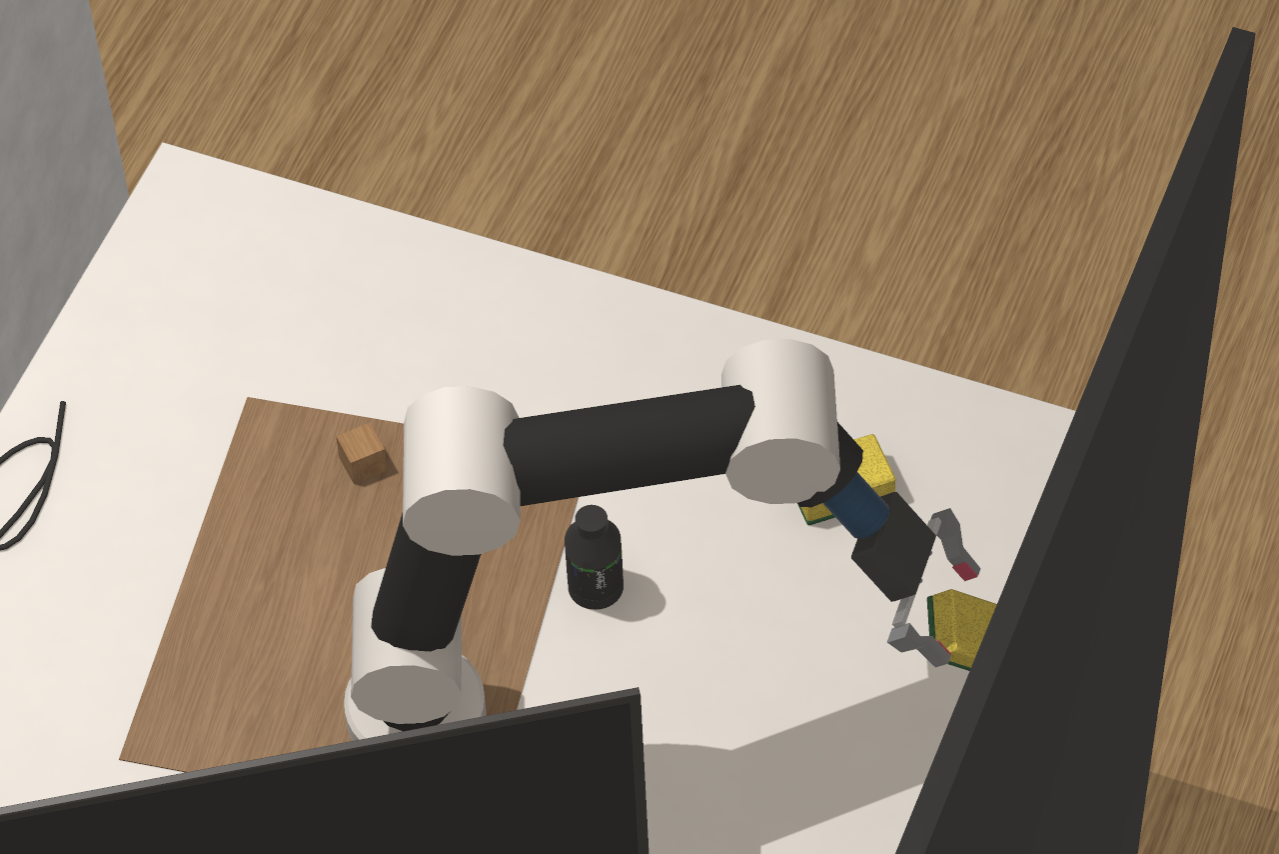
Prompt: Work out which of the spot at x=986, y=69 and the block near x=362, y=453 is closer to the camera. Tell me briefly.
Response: The block near x=362, y=453 sits closer.

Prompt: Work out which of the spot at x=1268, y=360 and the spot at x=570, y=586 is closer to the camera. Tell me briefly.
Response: The spot at x=570, y=586 sits closer.

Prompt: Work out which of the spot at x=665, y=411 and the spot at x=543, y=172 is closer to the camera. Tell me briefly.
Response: The spot at x=665, y=411 sits closer.

